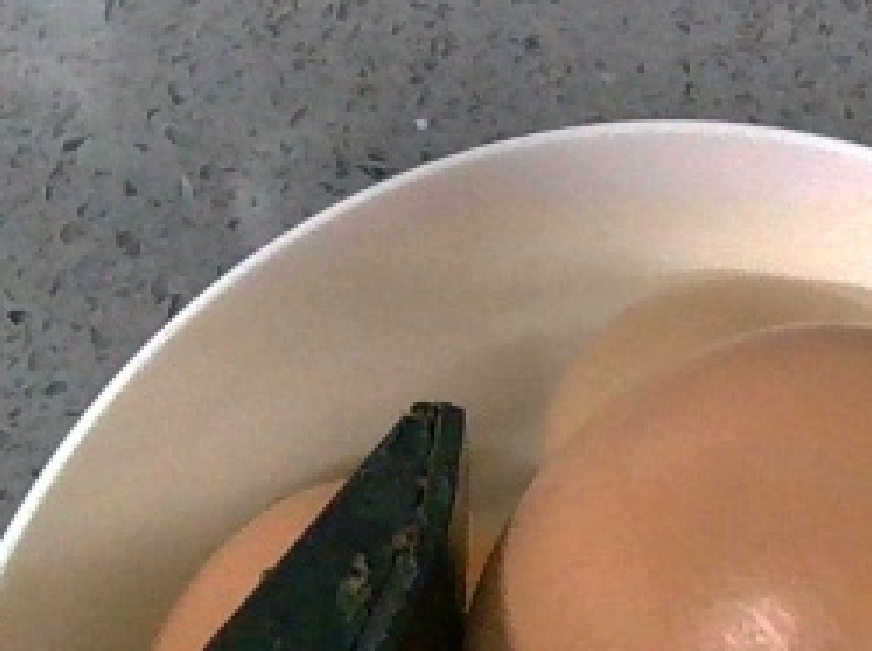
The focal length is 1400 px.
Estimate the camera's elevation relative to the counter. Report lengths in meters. The camera is at 0.159 metres.
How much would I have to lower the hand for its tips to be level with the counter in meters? I'd estimate 0.065 metres.
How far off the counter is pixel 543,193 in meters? Its height is 0.045 metres.
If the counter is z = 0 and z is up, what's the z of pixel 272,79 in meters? It's 0.000 metres up.
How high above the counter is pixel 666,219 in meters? Its height is 0.042 metres.
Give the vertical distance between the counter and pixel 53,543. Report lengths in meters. Its height is 0.046 metres.
